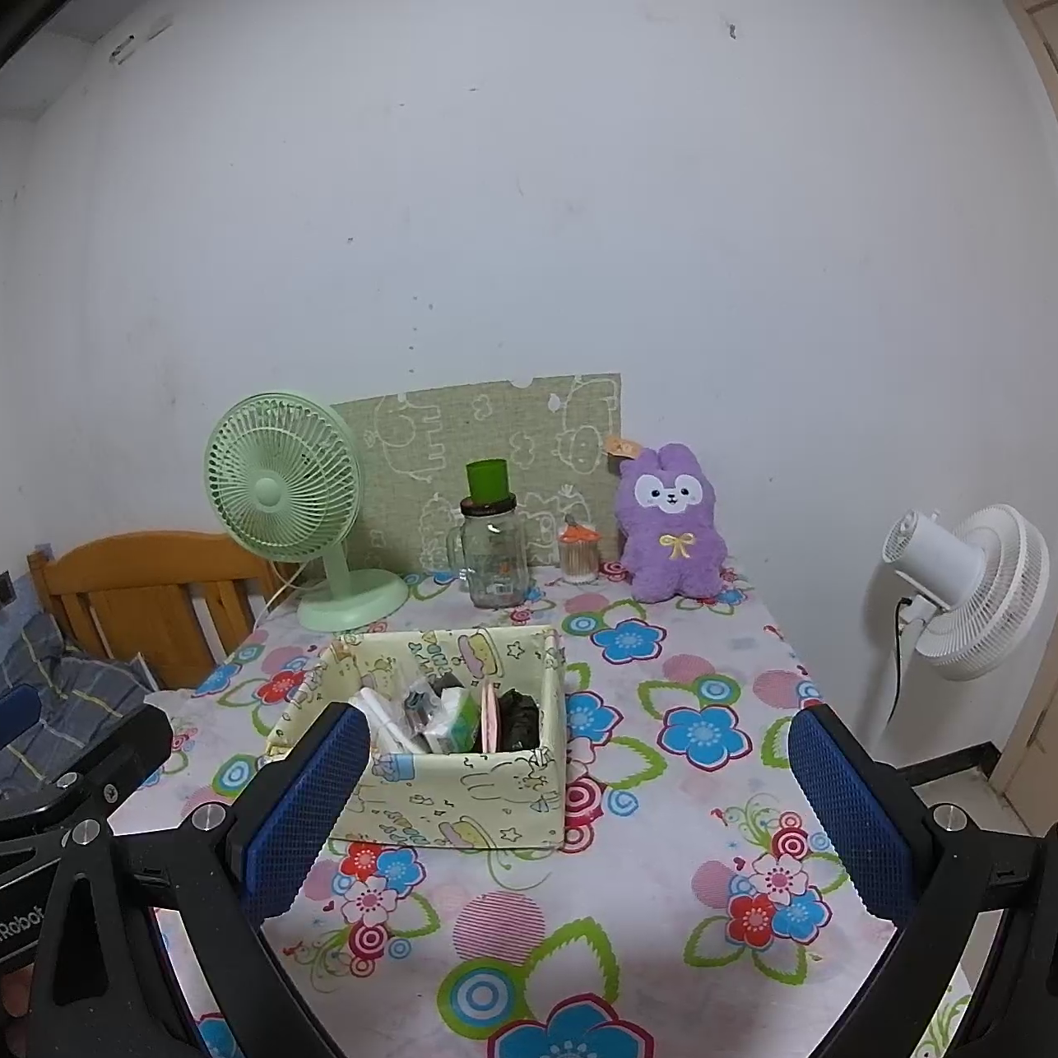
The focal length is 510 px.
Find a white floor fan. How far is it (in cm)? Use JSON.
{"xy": [981, 573], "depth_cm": 57.9}
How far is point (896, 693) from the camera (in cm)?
70.6
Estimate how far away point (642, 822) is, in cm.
33.2
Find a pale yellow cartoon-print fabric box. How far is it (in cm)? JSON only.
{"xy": [415, 800], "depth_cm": 28.6}
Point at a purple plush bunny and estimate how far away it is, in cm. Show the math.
Pixel: (675, 551)
Endpoints: (622, 528), (713, 518)
Size in the image = √((713 − 622)² + (528 − 518)²) = 92 px
Real size ≈ 12.2 cm
Distance = focal length × real size ÷ size in the image = 510 × 12.2 ÷ 92 = 67.6 cm
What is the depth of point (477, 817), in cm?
29.4
